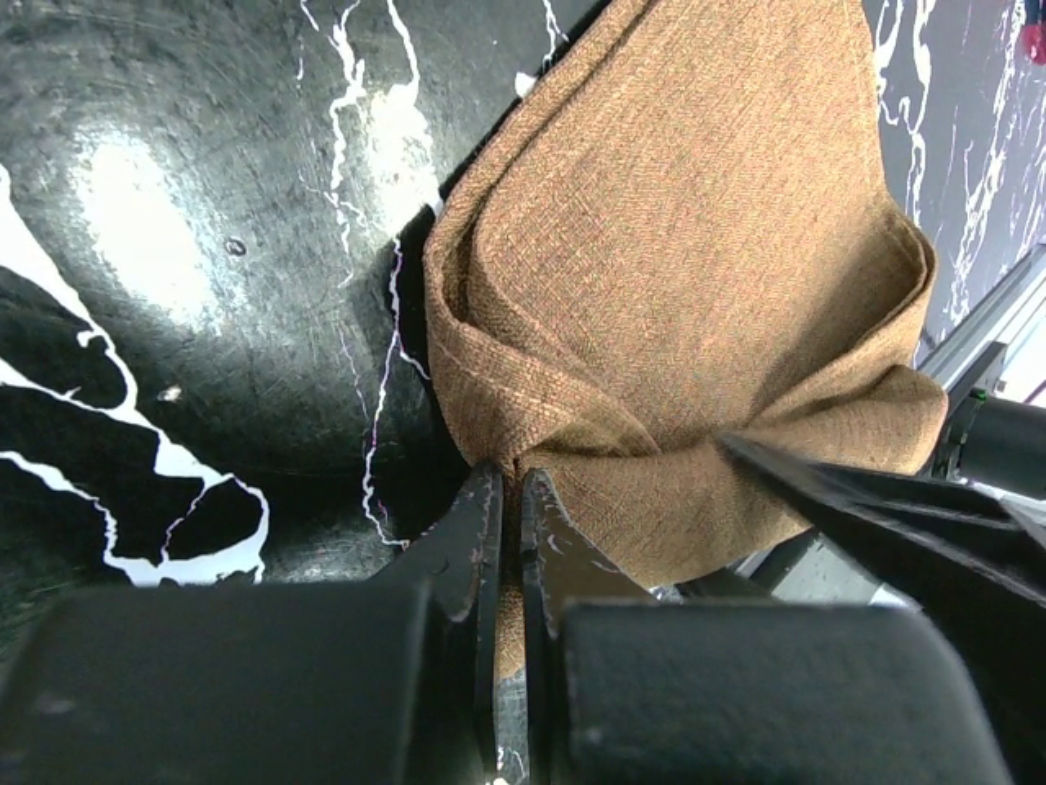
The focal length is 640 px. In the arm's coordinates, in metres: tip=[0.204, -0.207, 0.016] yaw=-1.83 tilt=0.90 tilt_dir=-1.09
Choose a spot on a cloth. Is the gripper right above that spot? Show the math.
Cloth: pixel (674, 260)
Where the gripper would land: (517, 481)
Error right in the image ≈ 0.065 m
Error up in the image ≈ 0.046 m
Image right, in the arm's axes = (cos(yaw), sin(yaw)) = (cos(-1.83), sin(-1.83)) = (-0.256, -0.967)
Image up, in the arm's axes = (-sin(yaw), cos(yaw)) = (0.967, -0.256)
Move = error right * image right + error up * image up = 0.065 * (-0.256, -0.967) + 0.046 * (0.967, -0.256) = (0.028, -0.075) m
New position = tip + move = (0.204, -0.207) + (0.028, -0.075) = (0.232, -0.282) m
Distance to move = sqrt(0.028^2 + (-0.075)^2) = 0.080 m
Lined up (within 0.02 m)? 0.080 >= 0.02, so no
